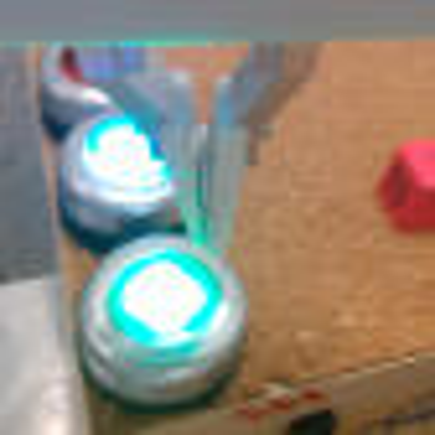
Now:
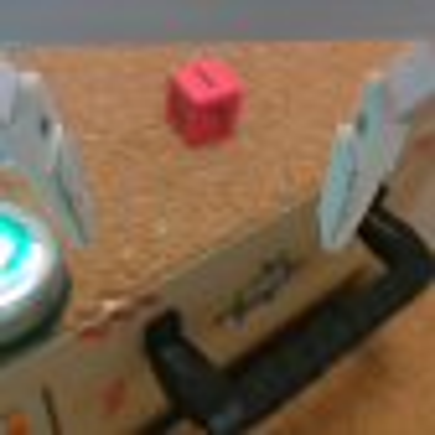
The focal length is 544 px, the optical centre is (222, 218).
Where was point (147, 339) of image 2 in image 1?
[294, 430]
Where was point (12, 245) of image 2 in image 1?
[205, 298]
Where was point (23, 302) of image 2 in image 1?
[196, 366]
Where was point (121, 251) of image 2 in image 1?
[300, 332]
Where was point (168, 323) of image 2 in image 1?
[321, 423]
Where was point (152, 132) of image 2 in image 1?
[360, 204]
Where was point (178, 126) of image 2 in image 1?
[391, 207]
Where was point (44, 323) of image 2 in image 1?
[207, 391]
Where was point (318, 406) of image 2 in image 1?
out of view
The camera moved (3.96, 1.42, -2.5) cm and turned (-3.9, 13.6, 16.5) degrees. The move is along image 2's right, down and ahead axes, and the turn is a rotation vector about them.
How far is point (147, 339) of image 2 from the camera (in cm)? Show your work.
In image 1: (294, 430)
Lens distortion: small
Corrected for the turn = (294, 430) rotated by (3.9, -13.6, -16.5) degrees = (216, 376)
Shift in x = 216 - 147 = 69 px
Pixels from centre = 216 - 222 = -6 px
Depth = (focal length × move right - pixels from centre × move ahead) / shift = (544 × 3.96 - (-6) × (-2.5)) / 69 = (2154.24 - 15) / 69 = 2139.24 / 69 = 31.0 cm
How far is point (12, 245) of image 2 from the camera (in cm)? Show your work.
In image 1: (205, 298)
Lens distortion: small
Corrected for the turn = (205, 298) rotated by (3.9, -13.6, -16.5) degrees = (94, 283)
Shift in x = 94 - 12 = 82 px
Pixels from centre = 94 - 222 = -128 px
Depth = (focal length × move right - pixels from centre × move ahead) / shift = (544 × 3.96 - (-128) × (-2.5)) / 82 = (2154.24 - 320) / 82 = 1834.24 / 82 = 22.4 cm
